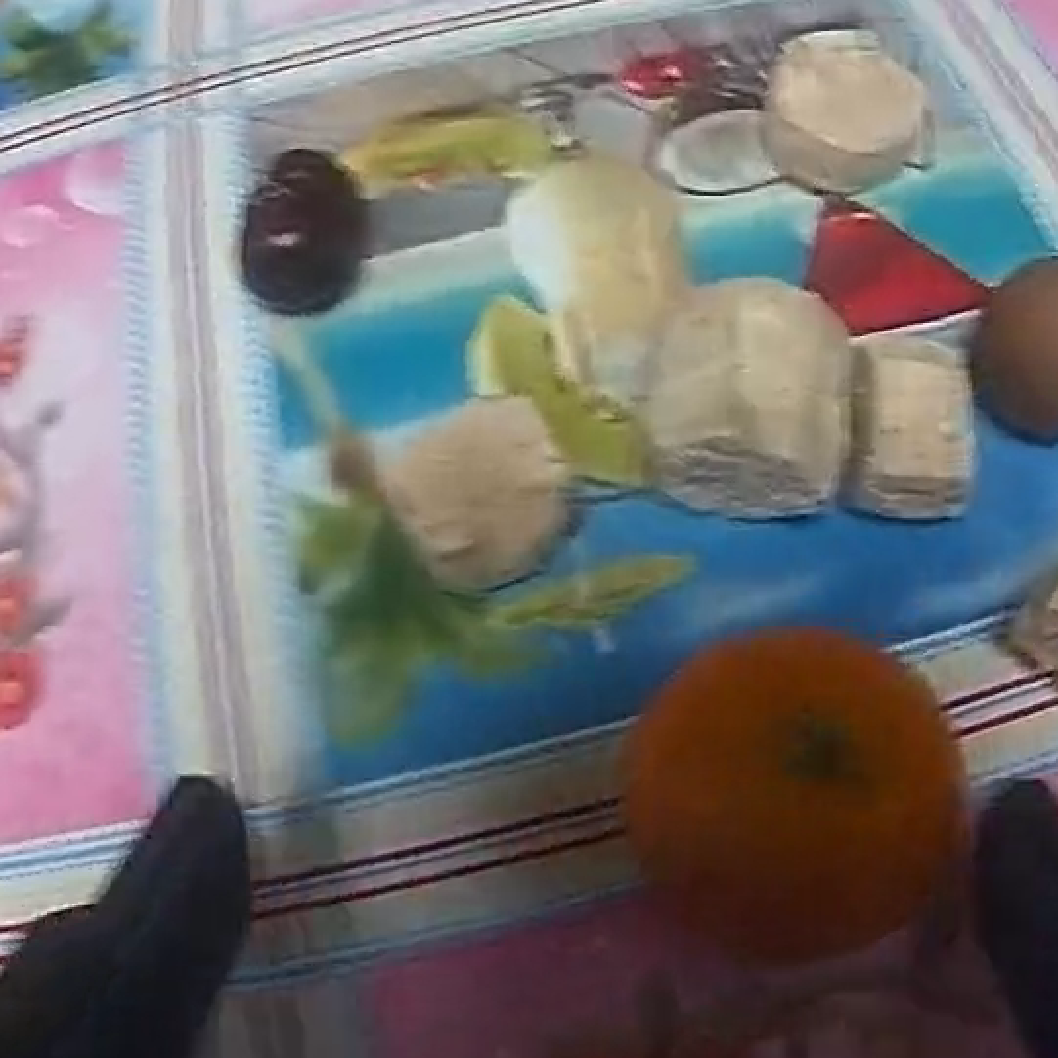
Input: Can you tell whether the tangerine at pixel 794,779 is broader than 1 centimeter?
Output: Yes.
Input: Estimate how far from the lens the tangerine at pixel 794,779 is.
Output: Roughly 10.9 centimeters.
